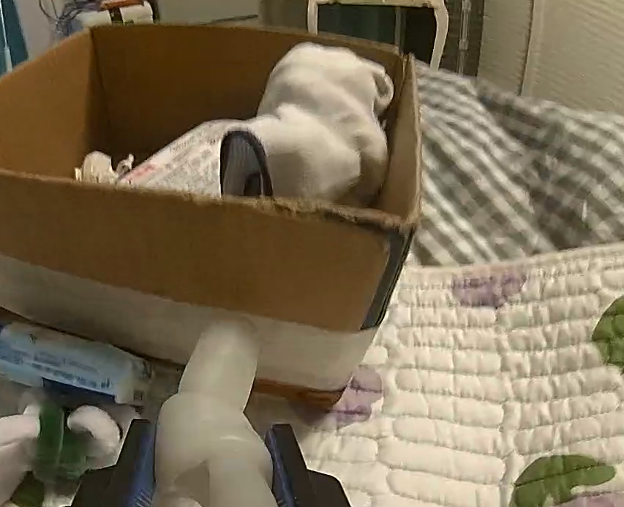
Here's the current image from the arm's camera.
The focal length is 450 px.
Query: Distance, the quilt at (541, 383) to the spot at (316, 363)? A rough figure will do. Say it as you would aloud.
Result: five inches
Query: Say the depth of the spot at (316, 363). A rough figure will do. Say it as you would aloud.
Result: seven inches
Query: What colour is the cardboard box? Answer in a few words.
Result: Brown, with a white lower band
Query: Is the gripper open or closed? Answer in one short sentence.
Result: The gripper is closed around a pale, translucent object.
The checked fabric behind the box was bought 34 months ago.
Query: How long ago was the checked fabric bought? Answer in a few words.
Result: 34 months ago
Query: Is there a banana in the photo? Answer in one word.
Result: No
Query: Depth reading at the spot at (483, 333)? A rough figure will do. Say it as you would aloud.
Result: nine inches
